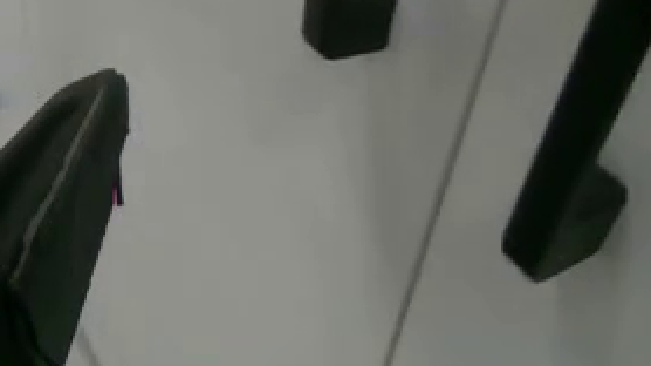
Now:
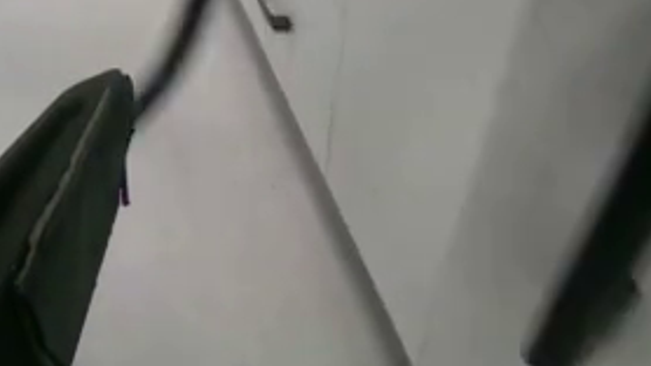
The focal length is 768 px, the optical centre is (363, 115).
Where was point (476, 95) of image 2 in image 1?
[181, 196]
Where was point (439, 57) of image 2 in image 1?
[140, 150]
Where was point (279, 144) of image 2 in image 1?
hidden
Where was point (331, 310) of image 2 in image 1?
out of view
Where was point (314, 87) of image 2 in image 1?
hidden
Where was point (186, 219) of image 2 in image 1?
out of view
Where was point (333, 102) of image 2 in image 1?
hidden
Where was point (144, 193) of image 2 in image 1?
out of view
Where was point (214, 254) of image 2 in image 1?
out of view
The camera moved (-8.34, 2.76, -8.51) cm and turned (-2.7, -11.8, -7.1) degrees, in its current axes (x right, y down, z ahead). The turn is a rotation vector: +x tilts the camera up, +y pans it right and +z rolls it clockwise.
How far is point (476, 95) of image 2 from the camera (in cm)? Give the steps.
In image 1: (181, 196)
Lens distortion: small
With the camera's turn undone = (181, 196) rotated by (2.7, 11.8, 7.1) degrees = (336, 145)
Parallax in x = 336 − 476 = -140 px
Pixels from centre = 336 − 363 = -27 px
Depth = (focal length × move right − pixels from centre × move ahead) ÷ parallax = (768 × (-8.34) − (-27) × (-8.51)) ÷ (-140) = (-6405.12 − 229.77) ÷ (-140) = -6634.89 ÷ (-140) = 47.4 cm
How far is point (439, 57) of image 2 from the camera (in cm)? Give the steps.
In image 1: (140, 150)
Lens distortion: small
With the camera's turn undone = (140, 150) rotated by (2.7, 11.8, 7.1) degrees = (303, 96)
Parallax in x = 303 − 439 = -136 px
Pixels from centre = 303 − 363 = -60 px
Depth = (focal length × move right − pixels from centre × move ahead) ÷ parallax = (768 × (-8.34) − (-60) × (-8.51)) ÷ (-136) = (-6405.12 − 510.6) ÷ (-136) = -6915.72 ÷ (-136) = 50.9 cm
